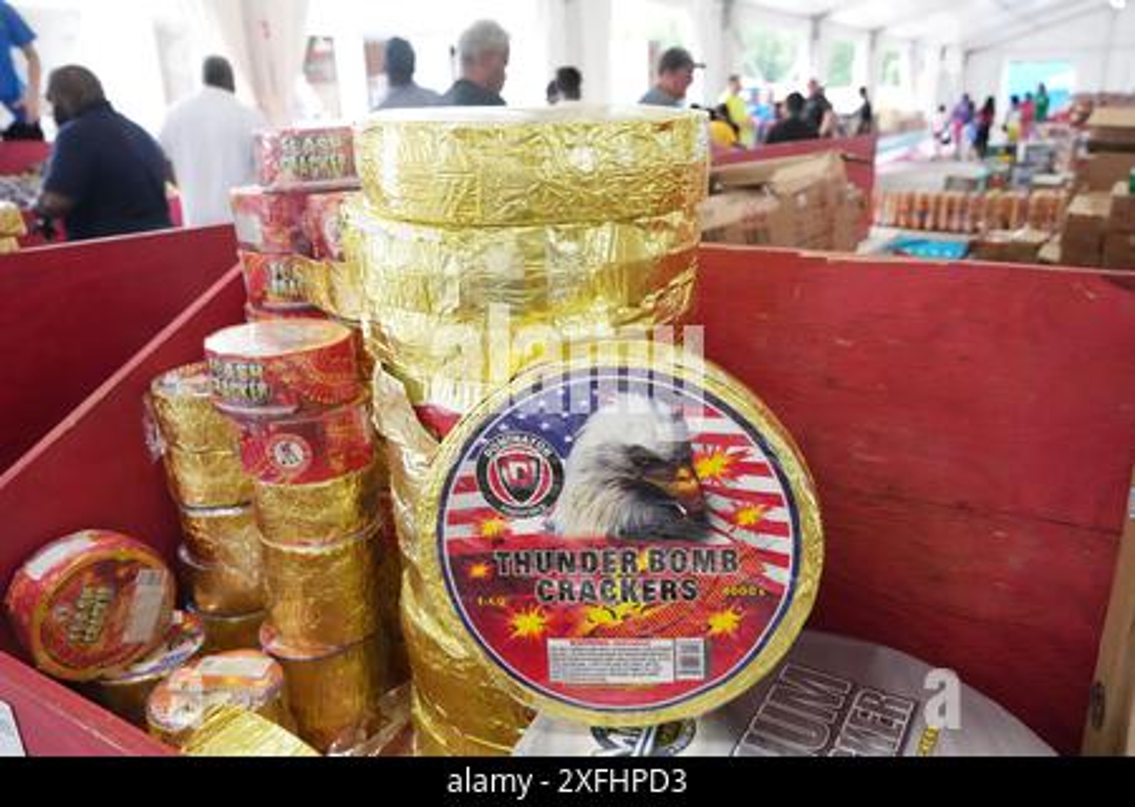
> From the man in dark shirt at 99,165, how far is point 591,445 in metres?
About 3.81 meters.
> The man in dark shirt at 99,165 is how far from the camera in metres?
About 4.87 meters.
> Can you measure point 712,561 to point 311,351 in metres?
About 0.99 meters.
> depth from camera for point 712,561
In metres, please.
About 1.89 meters.
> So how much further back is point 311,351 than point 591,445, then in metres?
About 0.48 meters.
